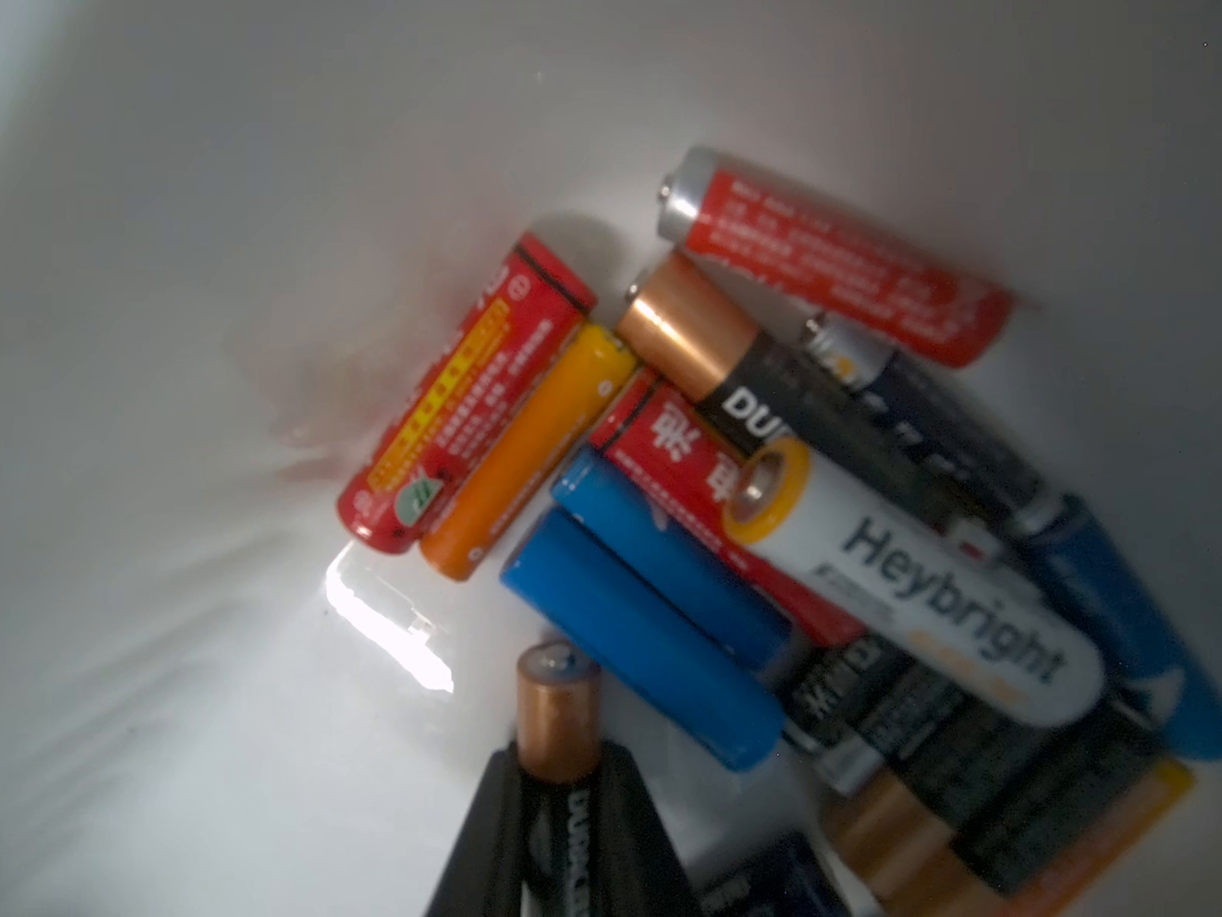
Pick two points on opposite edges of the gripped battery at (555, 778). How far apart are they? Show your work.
Actual span ≈ 1.2 cm
Endpoints: (525, 779), (594, 778)
Span in the image = √((594 - 525)² + (779 - 778)²) = 69 px
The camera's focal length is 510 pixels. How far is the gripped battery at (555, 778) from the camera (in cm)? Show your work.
Depth = focal length · actual span / span in the image = 510 · 1.2 / 69 = 8.9 cm
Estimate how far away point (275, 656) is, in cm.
9.8
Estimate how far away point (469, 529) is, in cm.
8.1
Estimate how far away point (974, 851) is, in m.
0.09
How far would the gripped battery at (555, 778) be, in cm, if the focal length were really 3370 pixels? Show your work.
Depth = focal length · actual span / span in the image = 3370 · 1.2 / 69 = 58.6 cm
